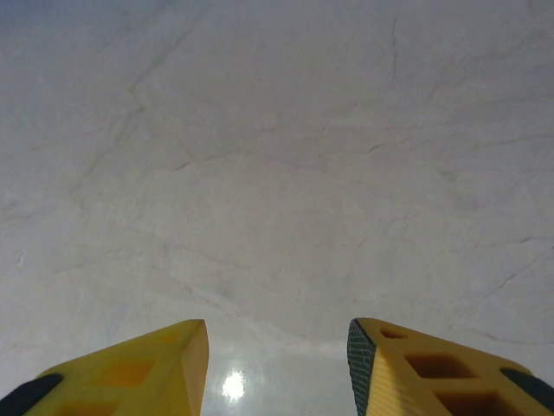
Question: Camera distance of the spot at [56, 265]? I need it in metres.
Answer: 0.271 metres

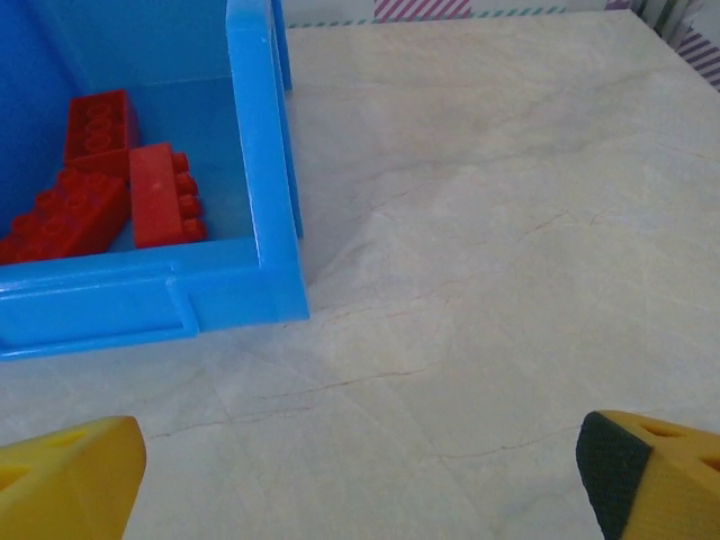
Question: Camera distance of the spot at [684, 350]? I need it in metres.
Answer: 0.176 metres

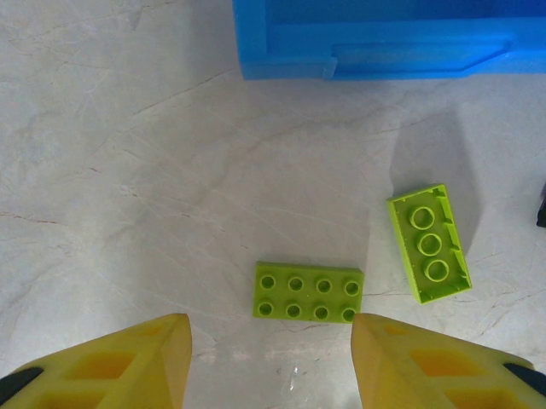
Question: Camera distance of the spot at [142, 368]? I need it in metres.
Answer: 0.063 metres

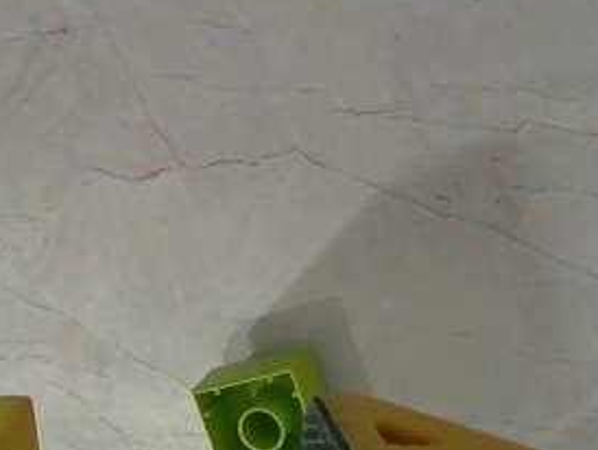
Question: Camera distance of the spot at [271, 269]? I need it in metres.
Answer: 0.260 metres

